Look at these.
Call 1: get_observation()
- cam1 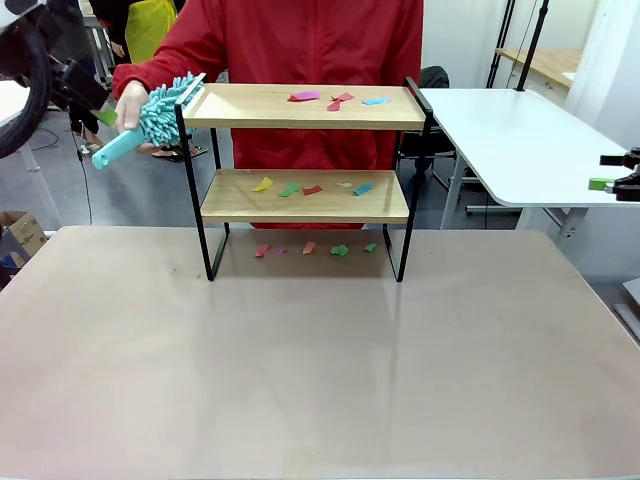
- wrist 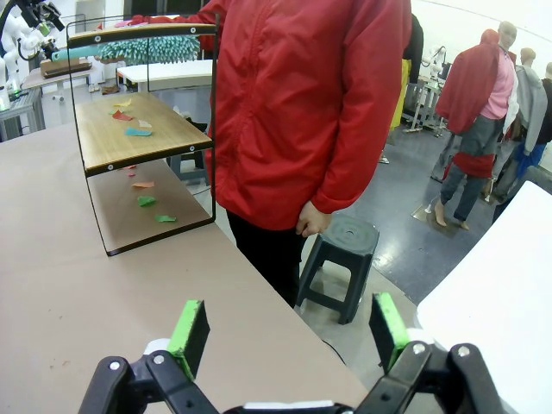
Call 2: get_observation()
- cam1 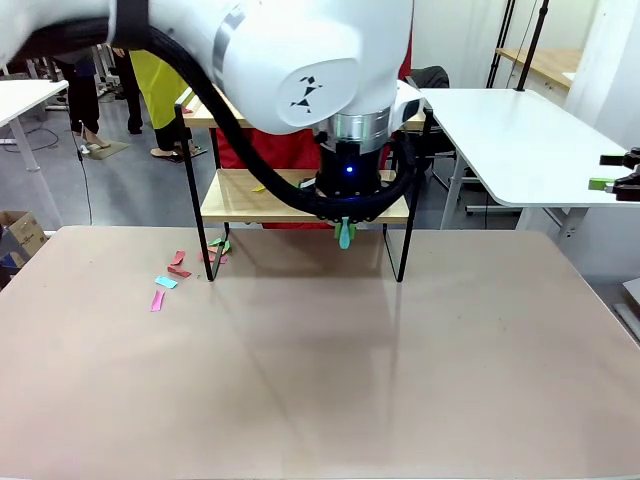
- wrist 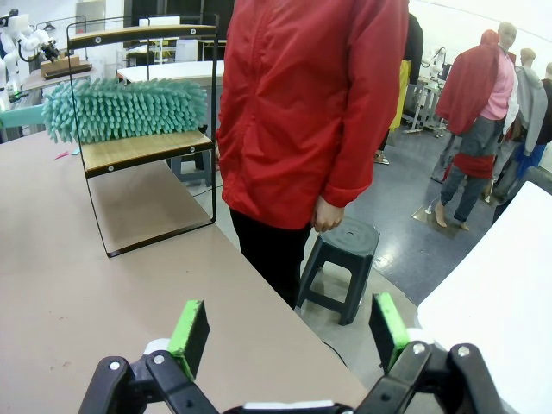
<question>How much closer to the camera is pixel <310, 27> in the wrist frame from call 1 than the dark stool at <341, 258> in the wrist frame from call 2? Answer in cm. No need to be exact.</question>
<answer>76 cm</answer>
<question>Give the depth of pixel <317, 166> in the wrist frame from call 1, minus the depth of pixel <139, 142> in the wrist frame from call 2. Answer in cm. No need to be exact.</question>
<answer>22 cm</answer>
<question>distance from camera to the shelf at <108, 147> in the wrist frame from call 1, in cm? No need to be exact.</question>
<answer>43 cm</answer>
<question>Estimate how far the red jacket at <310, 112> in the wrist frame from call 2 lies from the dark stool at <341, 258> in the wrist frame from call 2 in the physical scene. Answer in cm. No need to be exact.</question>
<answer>82 cm</answer>
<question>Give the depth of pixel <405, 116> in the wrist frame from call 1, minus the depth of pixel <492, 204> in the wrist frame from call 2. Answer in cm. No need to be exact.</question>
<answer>172 cm</answer>
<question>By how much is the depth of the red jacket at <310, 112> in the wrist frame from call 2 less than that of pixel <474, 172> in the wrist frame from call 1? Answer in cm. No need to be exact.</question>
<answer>137 cm</answer>
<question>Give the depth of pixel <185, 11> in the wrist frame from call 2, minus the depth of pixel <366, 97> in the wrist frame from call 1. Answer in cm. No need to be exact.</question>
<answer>458 cm</answer>
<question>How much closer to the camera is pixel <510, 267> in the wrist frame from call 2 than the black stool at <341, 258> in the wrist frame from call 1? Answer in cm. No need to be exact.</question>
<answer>71 cm</answer>
